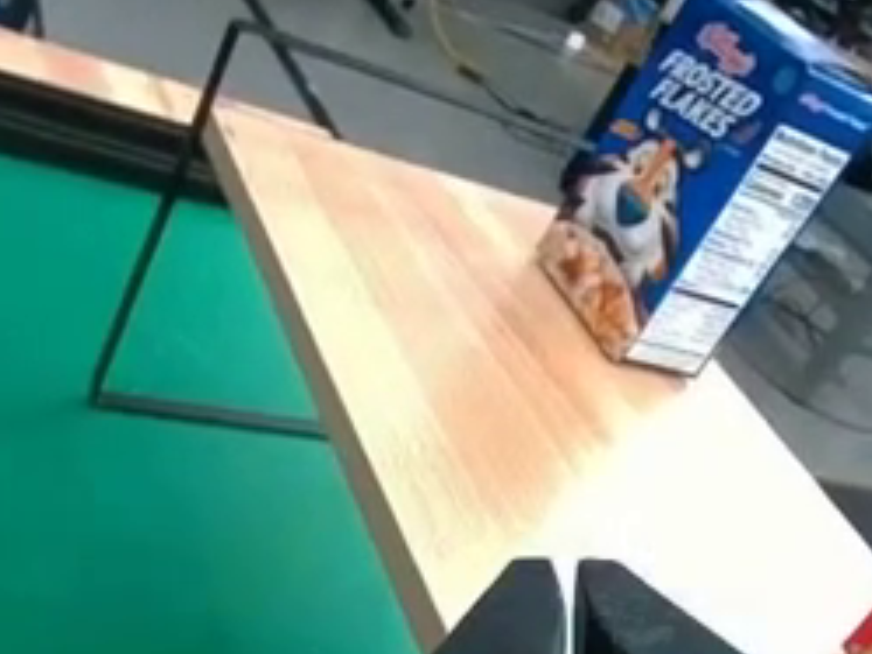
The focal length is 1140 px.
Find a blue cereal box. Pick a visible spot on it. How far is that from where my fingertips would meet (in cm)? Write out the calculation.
Where the fingertips would meet: pixel (587, 621), depth ≈ 10.9 cm
Blue cereal box: pixel (733, 138), depth ≈ 37.8 cm
Forward = object depth - fingertip depth = 37.8 - 10.9 = 26.9 cm
Right of the fingertips ≈ 7.5 cm
Down from the fingertips ≈ -11.5 cm
Straight-line distance = √(forward² + right² + down²) = √(26.9² + 7.5² + (-11.5)²) = 30.2 cm
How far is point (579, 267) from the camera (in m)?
0.43
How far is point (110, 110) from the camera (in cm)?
69.6
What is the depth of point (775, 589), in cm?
33.6
